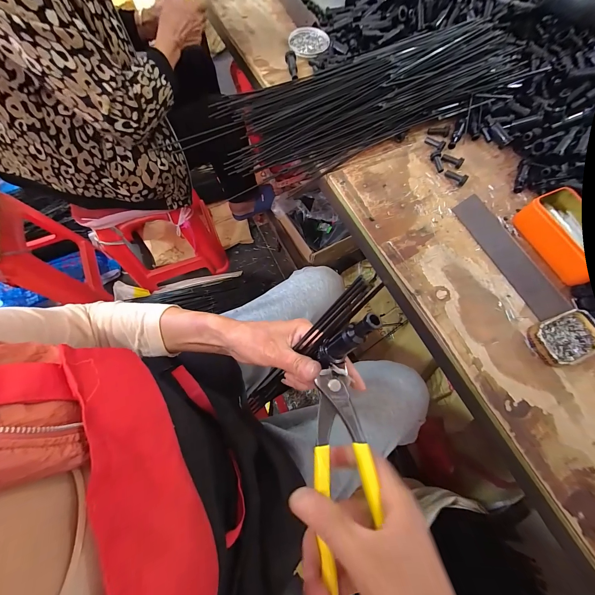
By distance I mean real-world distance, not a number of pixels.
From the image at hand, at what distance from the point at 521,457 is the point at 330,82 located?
2.211ft

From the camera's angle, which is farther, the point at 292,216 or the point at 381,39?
the point at 292,216

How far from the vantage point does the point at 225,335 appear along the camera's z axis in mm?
288

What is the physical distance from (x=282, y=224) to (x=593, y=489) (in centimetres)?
100.3

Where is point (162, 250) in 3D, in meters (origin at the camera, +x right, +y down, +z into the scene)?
(-0.603, -0.211, 1.182)

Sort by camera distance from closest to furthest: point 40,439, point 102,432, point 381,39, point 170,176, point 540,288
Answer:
1. point 40,439
2. point 102,432
3. point 540,288
4. point 381,39
5. point 170,176

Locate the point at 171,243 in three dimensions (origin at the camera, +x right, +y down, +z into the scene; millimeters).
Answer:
(-575, -245, 1212)

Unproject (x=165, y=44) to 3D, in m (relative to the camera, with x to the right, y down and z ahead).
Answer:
(-0.283, -0.543, 0.568)

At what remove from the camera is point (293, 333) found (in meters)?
0.280

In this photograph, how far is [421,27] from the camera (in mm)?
576

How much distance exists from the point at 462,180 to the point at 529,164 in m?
0.117

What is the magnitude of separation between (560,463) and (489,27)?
74.0 cm

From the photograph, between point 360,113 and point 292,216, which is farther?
point 292,216

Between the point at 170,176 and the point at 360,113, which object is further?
the point at 170,176

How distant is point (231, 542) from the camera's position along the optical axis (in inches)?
13.08

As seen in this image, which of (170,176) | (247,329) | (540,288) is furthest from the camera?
(170,176)

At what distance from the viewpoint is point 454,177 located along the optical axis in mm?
476

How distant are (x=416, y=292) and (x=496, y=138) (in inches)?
14.55

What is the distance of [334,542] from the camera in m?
0.161

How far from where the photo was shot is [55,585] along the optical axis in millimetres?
144

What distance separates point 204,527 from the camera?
214 mm

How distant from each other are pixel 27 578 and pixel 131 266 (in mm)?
972

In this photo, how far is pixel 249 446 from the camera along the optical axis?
0.406 metres
